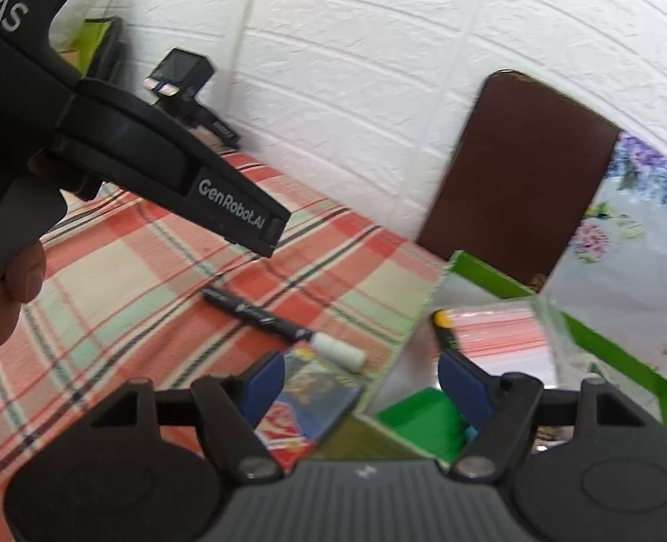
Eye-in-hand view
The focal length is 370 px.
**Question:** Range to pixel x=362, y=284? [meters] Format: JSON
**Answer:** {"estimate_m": 0.363}

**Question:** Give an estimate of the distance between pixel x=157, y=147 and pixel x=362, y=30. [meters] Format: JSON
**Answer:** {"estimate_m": 0.433}

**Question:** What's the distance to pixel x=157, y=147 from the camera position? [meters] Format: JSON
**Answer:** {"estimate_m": 0.075}

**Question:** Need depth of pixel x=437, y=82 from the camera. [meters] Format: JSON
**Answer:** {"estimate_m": 0.387}

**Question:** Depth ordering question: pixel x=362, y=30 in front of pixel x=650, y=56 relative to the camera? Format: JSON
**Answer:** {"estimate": false}

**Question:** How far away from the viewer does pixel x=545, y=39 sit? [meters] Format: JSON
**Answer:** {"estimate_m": 0.302}

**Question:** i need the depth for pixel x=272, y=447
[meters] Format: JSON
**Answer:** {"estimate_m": 0.194}

